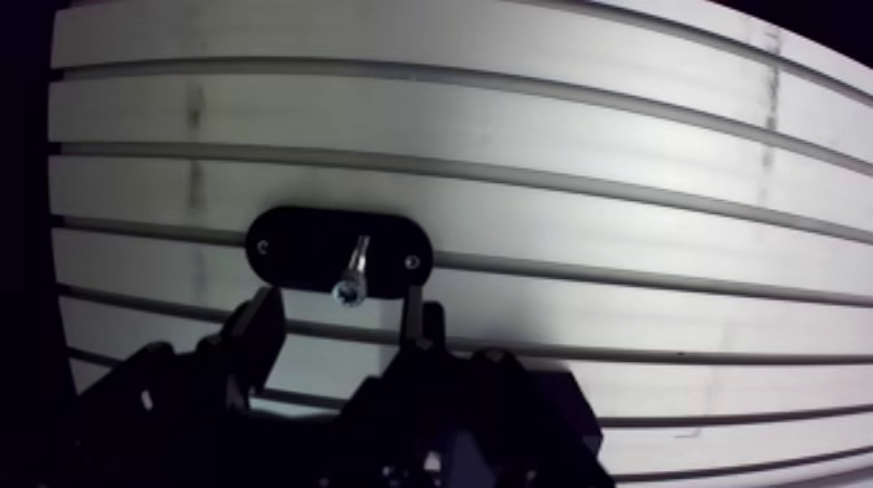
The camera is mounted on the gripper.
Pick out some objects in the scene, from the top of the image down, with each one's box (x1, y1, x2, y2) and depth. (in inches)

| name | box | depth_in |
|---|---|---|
| black oval plate | [246, 206, 433, 299] | 10.2 |
| silver metal bolt | [333, 236, 370, 308] | 8.9 |

